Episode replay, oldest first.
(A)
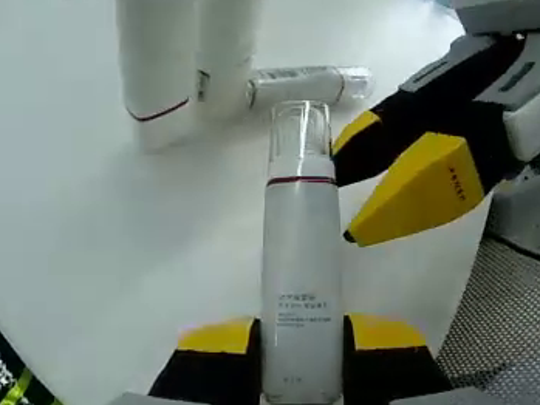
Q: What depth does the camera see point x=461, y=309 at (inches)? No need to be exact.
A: 8 inches
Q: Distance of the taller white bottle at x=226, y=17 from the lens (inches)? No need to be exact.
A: 7 inches
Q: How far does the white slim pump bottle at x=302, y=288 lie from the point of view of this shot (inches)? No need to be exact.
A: 4 inches
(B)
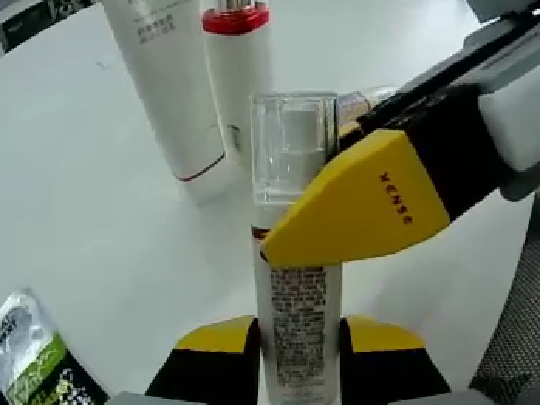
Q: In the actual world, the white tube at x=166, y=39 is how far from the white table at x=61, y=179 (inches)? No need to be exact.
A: 9 inches
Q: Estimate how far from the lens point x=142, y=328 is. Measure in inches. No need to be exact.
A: 8 inches
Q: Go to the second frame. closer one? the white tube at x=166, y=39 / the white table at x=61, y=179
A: the white tube
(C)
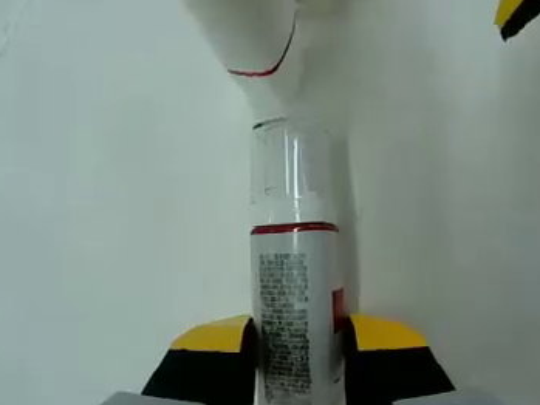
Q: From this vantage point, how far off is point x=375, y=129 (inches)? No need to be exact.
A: 5 inches
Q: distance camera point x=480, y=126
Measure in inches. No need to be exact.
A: 5 inches
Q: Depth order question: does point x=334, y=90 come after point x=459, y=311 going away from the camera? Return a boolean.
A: true
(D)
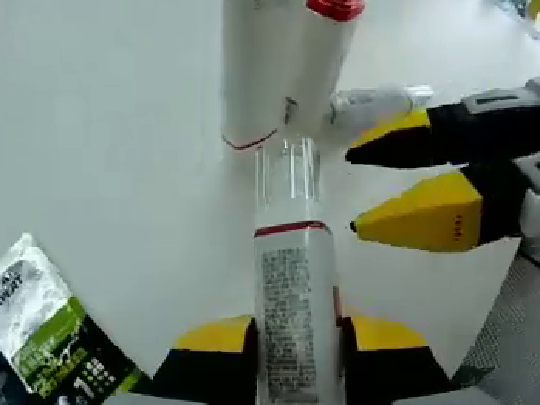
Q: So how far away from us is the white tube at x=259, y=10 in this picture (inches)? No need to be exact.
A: 5 inches
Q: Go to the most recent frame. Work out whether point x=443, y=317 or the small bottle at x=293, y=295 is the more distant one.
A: point x=443, y=317
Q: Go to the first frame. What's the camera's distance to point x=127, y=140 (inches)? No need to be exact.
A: 8 inches
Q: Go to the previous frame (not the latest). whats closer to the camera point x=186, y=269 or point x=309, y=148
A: point x=309, y=148
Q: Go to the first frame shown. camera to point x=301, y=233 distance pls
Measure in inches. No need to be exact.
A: 4 inches
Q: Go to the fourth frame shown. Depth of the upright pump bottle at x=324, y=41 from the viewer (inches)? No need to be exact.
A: 7 inches
